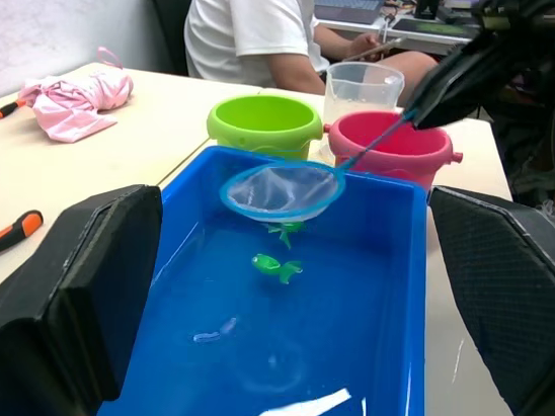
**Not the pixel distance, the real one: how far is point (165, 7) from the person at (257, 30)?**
~25.2 cm.

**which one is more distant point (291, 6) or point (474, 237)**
Point (291, 6).

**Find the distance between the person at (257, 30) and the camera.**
~88.0 cm.

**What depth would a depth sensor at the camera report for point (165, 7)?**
~95.1 cm.

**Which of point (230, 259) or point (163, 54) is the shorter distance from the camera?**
Point (230, 259).

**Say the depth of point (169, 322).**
~27.2 cm.

